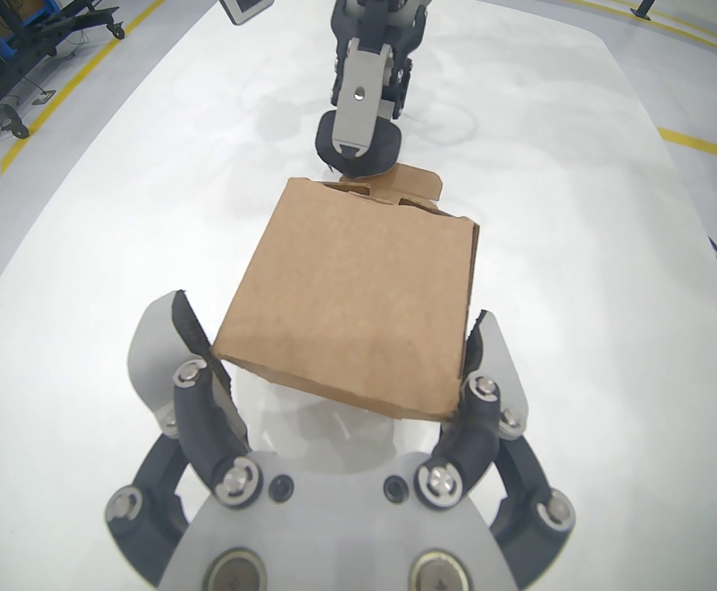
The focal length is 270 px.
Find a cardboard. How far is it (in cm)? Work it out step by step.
Position in the image: (349, 304)
Edges: (256, 249), (467, 310)
Apparent span = √((467 - 256)² + (310 - 249)²) = 220 px
Actual span ≈ 8.1 cm
Depth = focal length × actual span / apparent span = 270 × 8.1 / 220 = 9.9 cm
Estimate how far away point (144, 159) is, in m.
0.23
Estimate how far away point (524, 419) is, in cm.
8.0
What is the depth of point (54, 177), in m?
1.07
